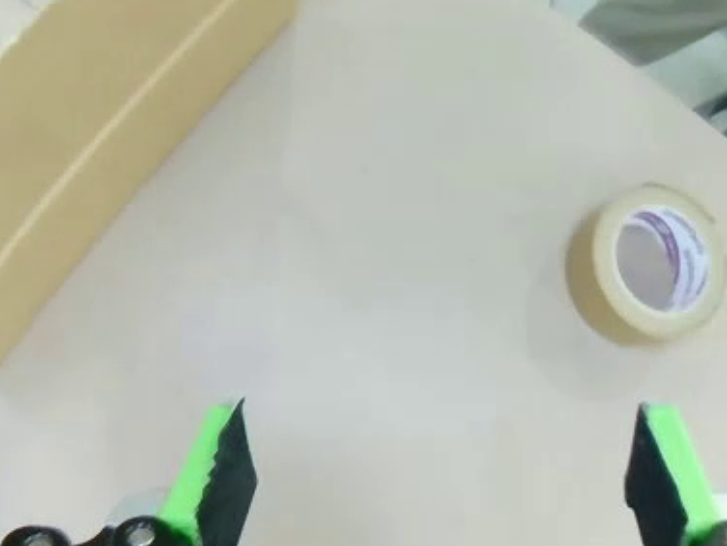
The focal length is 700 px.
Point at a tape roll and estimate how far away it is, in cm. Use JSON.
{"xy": [645, 261], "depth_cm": 52.7}
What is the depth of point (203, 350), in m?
0.446
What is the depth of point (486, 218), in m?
0.510
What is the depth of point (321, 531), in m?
0.427
